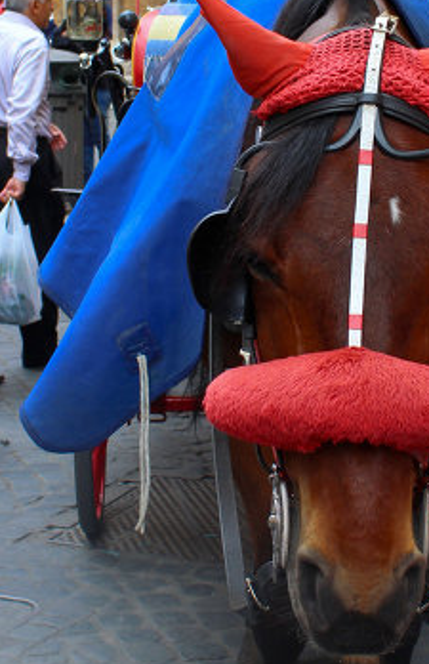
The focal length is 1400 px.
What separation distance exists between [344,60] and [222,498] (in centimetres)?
97

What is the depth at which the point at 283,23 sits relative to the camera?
3005 millimetres

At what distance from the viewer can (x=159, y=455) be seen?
18.0 ft

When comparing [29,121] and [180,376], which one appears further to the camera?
[29,121]

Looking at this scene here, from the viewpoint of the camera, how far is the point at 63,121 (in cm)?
918

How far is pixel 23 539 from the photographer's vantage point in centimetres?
471

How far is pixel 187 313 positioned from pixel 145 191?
344 mm

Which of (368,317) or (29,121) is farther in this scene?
(29,121)

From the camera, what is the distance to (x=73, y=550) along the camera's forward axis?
15.1ft

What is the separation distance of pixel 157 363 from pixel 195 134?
545mm

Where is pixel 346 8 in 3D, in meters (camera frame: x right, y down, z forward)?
(0.28, -0.69, 2.93)

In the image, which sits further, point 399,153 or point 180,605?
point 180,605

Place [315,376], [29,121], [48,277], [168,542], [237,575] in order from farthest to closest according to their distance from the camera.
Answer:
[29,121], [168,542], [48,277], [237,575], [315,376]

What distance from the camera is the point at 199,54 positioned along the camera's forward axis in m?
3.39

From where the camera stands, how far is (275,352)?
2522 millimetres

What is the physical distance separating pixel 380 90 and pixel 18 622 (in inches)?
84.6

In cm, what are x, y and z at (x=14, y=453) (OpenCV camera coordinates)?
(-79, 47, 567)

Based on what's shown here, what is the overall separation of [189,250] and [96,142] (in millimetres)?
5043

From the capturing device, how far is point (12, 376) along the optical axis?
6.89 m

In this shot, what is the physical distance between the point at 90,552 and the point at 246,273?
7.25 ft

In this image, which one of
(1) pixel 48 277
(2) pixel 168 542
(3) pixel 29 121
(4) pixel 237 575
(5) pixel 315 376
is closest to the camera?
(5) pixel 315 376

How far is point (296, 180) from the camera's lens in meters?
2.44

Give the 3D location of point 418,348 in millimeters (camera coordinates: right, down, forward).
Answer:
(349, 27, 2407)
